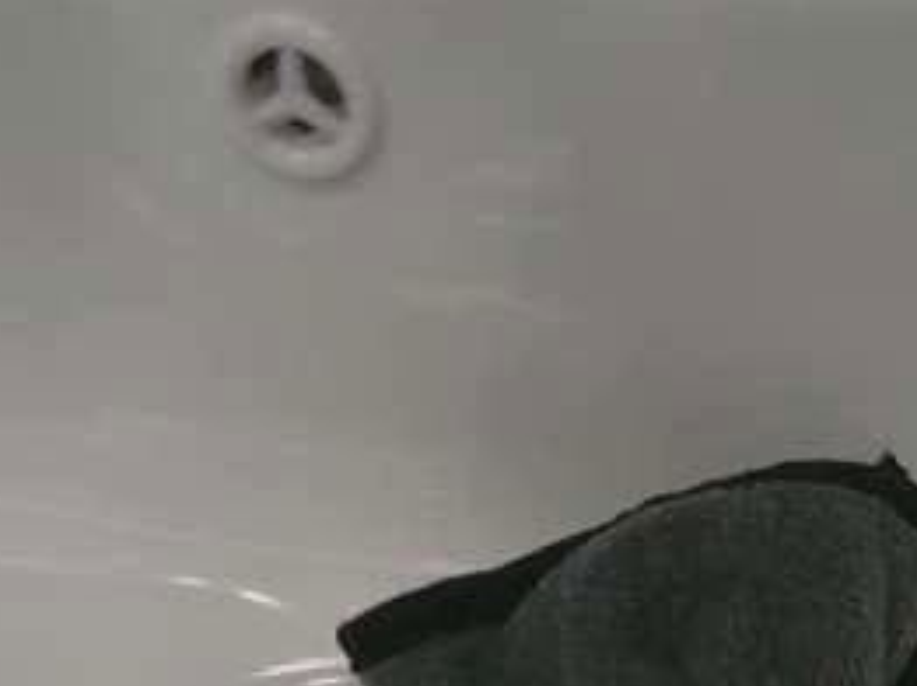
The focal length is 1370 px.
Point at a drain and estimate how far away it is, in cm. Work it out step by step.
Position in the image: (302, 103)
Edges: (301, 19), (301, 176)
Span in the image = 176 - 19 = 157 px
Physical span ≈ 2.6 cm
Depth = focal length · physical span / span in the image = 1370 · 2.6 / 157 = 22.7 cm
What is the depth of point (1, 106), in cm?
23.8
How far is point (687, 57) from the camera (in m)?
0.208
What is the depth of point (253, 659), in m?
0.268
